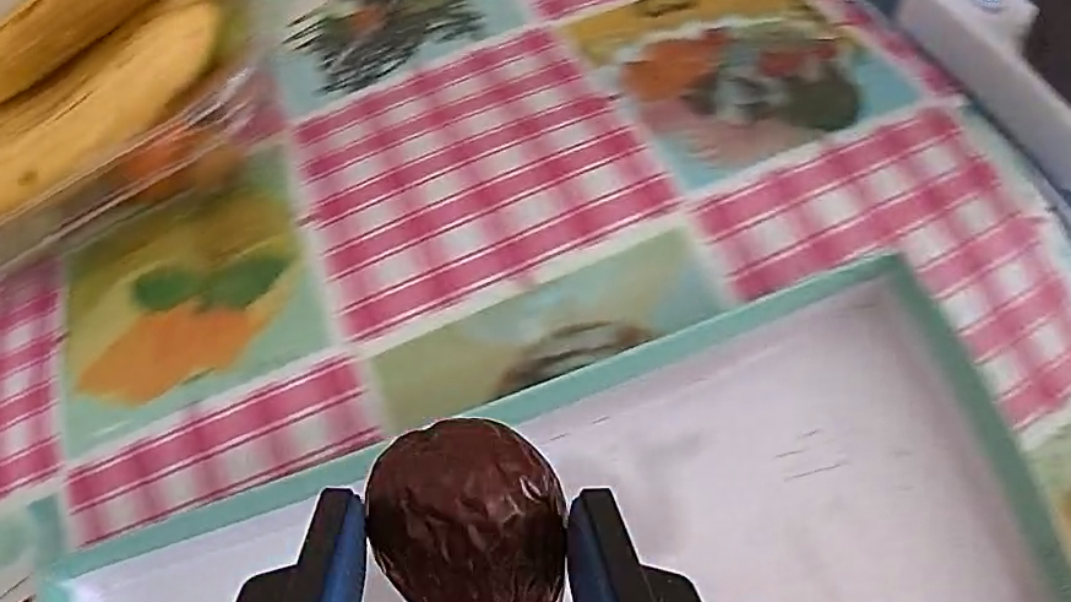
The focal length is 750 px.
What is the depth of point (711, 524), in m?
0.20
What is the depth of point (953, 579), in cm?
17.6
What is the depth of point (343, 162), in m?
0.29
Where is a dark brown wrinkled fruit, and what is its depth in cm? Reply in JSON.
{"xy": [465, 506], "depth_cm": 11.0}
